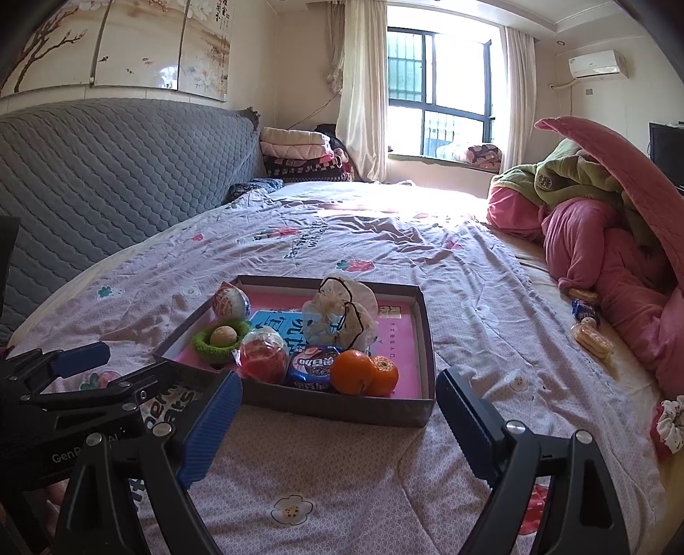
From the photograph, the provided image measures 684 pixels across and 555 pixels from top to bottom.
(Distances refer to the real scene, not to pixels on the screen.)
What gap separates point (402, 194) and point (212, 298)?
3.671ft

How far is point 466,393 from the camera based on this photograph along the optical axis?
3.42 inches

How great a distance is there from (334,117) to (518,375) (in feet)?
9.39

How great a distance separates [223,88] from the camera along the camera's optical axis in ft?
4.83

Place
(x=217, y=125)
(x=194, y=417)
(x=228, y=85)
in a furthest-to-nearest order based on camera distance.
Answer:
1. (x=228, y=85)
2. (x=217, y=125)
3. (x=194, y=417)

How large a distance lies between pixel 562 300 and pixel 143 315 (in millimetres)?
795

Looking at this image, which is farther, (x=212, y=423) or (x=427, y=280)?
(x=427, y=280)

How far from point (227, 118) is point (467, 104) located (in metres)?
3.08

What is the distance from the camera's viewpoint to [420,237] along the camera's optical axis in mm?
705

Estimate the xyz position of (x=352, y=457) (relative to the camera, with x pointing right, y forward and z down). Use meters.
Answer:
(0.009, 0.186, 0.146)

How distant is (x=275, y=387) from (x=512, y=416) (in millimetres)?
238

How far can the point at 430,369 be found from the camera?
0.799 ft

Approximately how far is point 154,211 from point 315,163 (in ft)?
4.31

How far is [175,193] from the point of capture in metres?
0.93

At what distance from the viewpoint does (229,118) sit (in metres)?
1.37

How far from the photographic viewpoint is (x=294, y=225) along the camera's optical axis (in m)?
0.77

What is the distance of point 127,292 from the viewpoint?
0.43 m

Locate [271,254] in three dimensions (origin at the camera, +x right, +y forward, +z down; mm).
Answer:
(-158, 592, -52)

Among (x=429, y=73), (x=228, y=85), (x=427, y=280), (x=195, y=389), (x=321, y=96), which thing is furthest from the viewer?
(x=429, y=73)

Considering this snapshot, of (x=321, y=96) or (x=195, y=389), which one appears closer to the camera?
(x=195, y=389)

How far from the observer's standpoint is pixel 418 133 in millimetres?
3090

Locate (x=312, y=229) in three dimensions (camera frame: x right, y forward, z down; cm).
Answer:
(-8.0, 73.3, -13.1)
